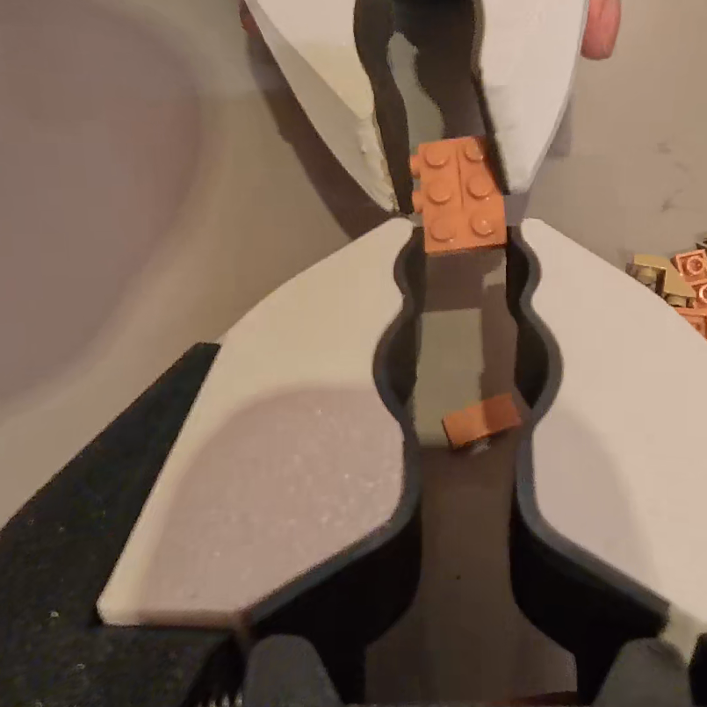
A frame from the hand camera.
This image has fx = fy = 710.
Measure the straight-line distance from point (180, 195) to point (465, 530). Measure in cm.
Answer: 12.4 cm.
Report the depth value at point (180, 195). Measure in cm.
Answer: 21.1 cm.
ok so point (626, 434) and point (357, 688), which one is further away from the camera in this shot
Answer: Point (357, 688).
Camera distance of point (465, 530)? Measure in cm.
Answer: 15.9 cm.
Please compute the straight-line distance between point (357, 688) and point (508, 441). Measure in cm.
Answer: 5.9 cm.
